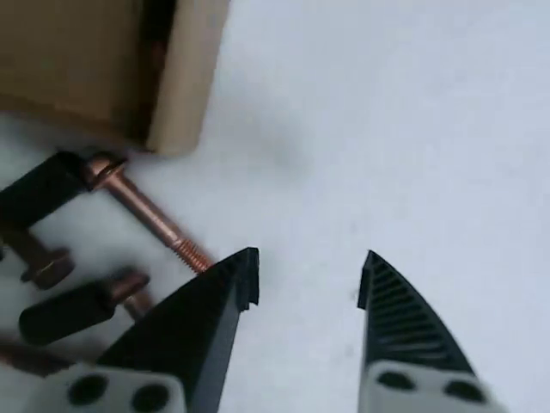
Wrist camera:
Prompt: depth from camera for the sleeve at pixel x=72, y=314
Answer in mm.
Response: 159 mm

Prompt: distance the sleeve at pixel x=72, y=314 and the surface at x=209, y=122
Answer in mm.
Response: 97 mm

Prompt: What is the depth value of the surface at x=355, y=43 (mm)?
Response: 158 mm

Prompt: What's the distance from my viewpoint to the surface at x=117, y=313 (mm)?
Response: 176 mm

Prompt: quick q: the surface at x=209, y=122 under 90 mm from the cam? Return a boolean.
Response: false

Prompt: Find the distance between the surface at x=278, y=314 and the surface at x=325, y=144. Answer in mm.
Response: 79 mm

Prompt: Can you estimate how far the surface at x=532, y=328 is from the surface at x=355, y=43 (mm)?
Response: 150 mm

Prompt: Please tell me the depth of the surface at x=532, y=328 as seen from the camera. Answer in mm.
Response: 178 mm

